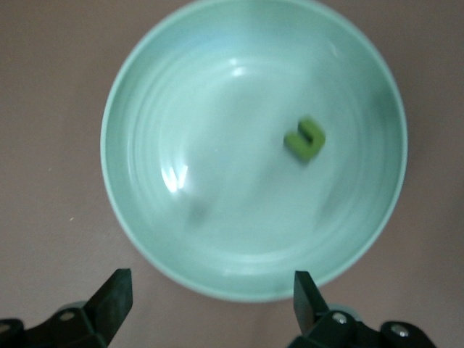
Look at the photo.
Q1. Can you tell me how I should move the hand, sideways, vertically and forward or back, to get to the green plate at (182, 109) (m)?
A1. left: 0.024 m; up: 0.101 m; forward: 0.043 m

